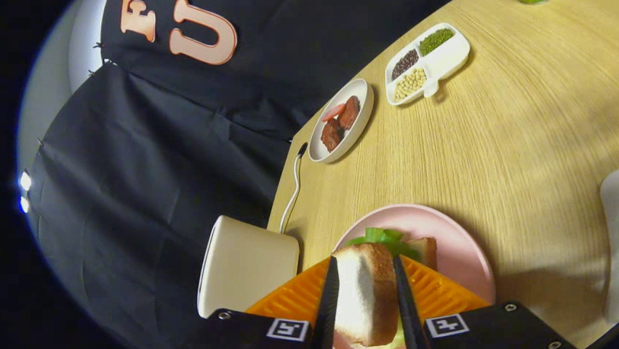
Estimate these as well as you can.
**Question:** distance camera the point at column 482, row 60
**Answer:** Around 7.9 in.

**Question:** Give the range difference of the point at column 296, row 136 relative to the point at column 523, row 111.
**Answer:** Around 27.5 in.

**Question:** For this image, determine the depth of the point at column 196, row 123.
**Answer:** Around 41.4 in.

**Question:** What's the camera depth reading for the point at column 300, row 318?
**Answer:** Around 3.2 in.

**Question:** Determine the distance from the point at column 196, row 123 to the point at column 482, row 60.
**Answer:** Around 45.3 in.

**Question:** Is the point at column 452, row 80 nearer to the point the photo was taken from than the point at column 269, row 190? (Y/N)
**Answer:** Y.

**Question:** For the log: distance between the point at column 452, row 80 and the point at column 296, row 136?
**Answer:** Around 25.2 in.

